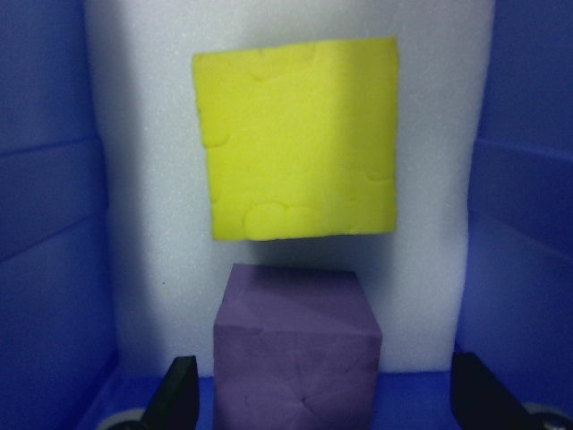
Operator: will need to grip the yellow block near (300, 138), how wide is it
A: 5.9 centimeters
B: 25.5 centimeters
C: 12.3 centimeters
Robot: A
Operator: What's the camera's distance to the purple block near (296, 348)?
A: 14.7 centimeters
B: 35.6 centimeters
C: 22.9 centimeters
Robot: A
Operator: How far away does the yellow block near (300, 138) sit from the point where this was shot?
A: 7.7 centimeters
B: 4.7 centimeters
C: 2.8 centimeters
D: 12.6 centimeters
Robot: D
